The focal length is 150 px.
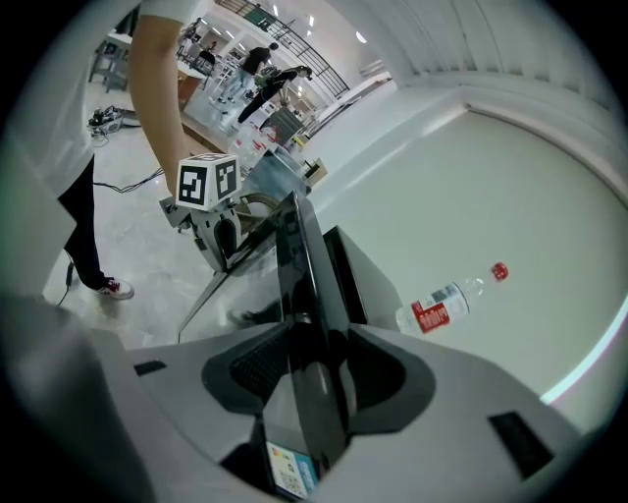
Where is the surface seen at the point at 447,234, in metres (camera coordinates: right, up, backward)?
(0.644, 0.091, -0.591)

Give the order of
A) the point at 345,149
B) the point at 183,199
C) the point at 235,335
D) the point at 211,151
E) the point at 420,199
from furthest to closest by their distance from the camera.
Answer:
the point at 211,151 > the point at 345,149 > the point at 420,199 > the point at 183,199 > the point at 235,335

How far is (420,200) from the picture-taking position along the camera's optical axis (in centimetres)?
76.9

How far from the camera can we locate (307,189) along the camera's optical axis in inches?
50.81

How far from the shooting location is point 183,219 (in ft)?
0.613

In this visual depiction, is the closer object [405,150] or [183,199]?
[183,199]

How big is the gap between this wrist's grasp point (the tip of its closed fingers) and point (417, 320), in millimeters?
221

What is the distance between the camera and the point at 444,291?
20.8 centimetres

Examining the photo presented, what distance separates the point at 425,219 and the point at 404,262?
278mm

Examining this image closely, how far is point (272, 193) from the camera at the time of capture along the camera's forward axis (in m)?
1.256

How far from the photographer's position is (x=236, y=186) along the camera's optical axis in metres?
0.220

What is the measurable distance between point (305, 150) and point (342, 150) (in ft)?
5.306

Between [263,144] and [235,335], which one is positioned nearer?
[235,335]

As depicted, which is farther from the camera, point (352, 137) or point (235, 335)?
point (352, 137)

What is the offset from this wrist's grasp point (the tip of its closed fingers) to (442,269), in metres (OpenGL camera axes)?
(0.575, -0.025, -0.452)

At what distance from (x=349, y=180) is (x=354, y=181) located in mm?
51

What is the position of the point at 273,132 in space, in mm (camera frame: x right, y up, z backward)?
(-688, 1848, -1843)

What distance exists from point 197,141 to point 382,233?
7.953ft

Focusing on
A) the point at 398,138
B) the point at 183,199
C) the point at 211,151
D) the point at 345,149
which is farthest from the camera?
the point at 211,151

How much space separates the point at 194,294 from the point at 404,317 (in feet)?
3.975

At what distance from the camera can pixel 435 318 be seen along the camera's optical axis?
0.198 meters

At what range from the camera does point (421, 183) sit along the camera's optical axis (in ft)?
2.645

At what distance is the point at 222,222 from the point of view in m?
0.250

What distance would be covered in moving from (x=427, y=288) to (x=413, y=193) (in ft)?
2.019

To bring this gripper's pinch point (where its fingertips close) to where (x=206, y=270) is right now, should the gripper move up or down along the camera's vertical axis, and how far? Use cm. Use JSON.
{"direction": "down", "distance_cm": 8.7}

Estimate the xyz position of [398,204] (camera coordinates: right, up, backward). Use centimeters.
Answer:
(52.7, 31.3, -87.1)

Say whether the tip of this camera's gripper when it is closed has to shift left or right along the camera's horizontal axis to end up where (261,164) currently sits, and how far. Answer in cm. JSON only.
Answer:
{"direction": "left", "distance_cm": 45.8}
